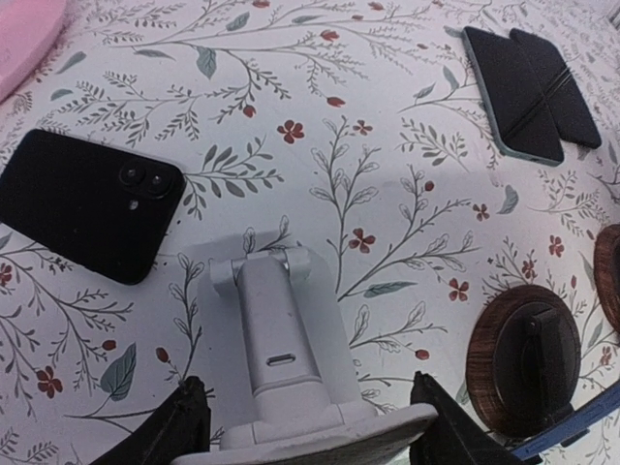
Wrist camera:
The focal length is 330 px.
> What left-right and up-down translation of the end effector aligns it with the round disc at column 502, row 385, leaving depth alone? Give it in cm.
Right: 10.3 cm / down: 4.9 cm.
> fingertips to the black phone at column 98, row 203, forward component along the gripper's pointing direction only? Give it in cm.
8.9 cm.
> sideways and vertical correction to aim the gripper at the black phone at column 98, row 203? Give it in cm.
Left: 11.9 cm / up: 3.0 cm.
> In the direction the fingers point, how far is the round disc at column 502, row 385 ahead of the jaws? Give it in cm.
3.0 cm.
